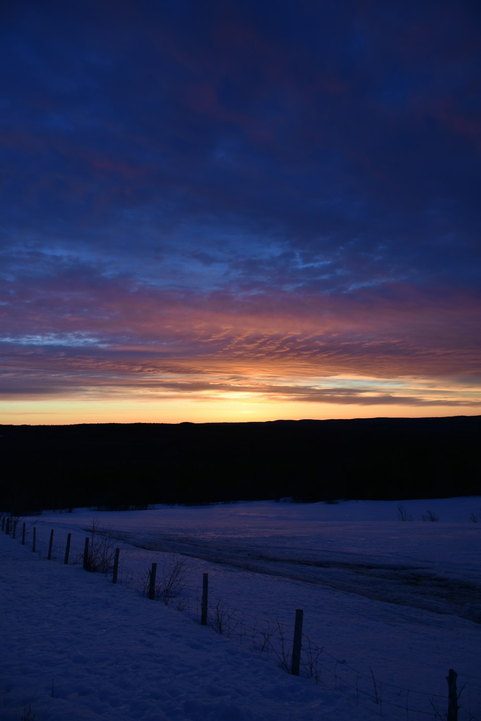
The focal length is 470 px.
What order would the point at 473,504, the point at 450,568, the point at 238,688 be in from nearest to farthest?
the point at 238,688 < the point at 450,568 < the point at 473,504

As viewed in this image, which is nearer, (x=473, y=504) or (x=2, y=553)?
(x=2, y=553)

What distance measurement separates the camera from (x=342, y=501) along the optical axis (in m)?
56.7

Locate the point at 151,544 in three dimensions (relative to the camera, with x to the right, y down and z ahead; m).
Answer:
(-4.88, 10.12, 25.61)

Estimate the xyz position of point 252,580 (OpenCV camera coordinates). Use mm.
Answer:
(426, 7660, 16172)

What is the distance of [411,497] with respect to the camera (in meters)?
64.0

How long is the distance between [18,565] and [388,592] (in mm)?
13574

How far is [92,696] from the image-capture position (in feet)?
21.5

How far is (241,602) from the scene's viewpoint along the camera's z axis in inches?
516

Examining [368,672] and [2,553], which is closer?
[368,672]

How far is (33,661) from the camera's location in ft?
25.3

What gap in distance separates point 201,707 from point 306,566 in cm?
1380

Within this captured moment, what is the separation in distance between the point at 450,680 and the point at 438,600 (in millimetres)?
9948

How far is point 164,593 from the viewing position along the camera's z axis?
13250 mm

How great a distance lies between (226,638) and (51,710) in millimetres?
4155

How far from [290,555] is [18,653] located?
1580cm

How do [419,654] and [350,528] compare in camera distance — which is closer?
[419,654]

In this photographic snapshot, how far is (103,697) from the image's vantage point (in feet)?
21.6

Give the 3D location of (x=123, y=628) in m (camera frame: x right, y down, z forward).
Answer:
(-2.44, 5.59, 9.70)

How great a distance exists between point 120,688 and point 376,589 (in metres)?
10.8

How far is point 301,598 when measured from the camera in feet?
45.6

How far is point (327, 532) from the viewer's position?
29734 millimetres

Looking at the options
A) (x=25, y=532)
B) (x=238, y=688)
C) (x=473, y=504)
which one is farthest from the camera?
(x=473, y=504)
